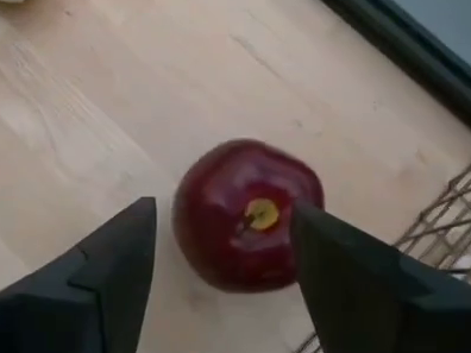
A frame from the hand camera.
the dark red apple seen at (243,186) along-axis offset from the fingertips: 5.1 cm
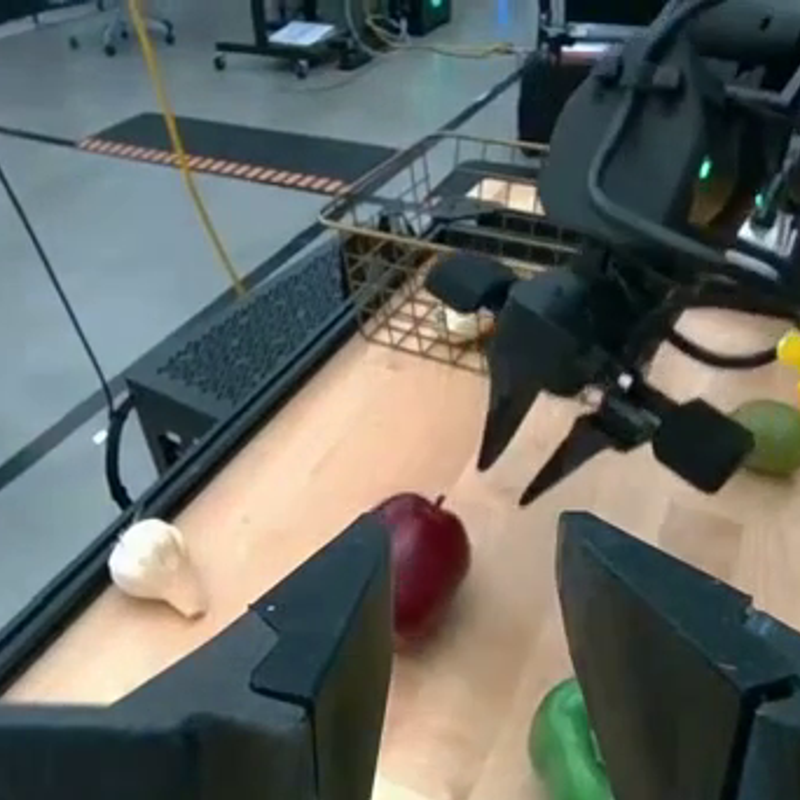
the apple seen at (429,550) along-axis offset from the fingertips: 27.8 cm
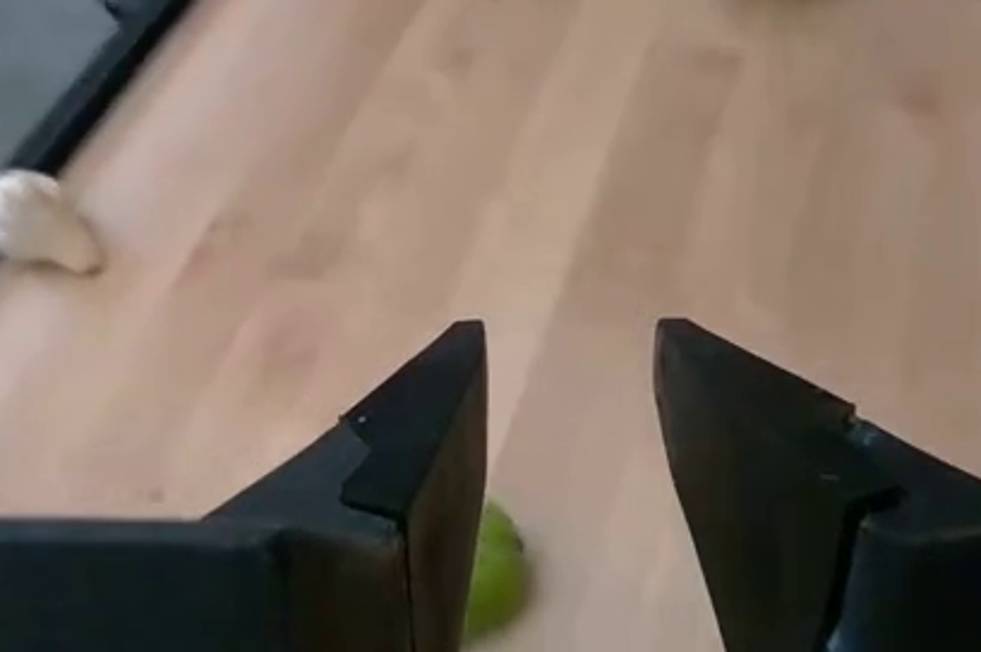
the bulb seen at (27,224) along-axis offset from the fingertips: 26.1 cm
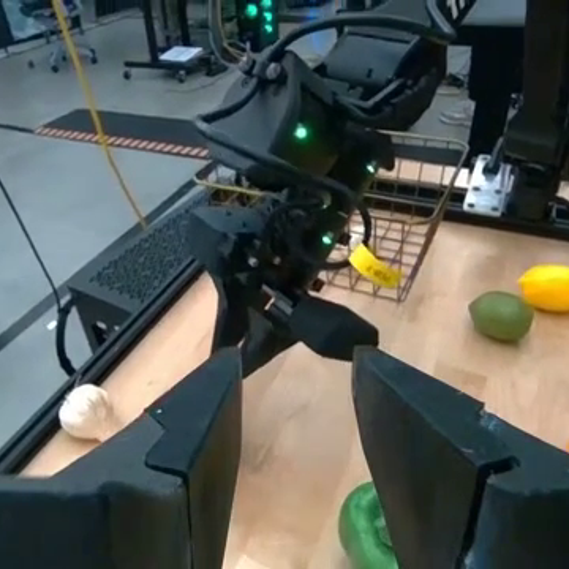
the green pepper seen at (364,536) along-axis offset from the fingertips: 14.2 cm
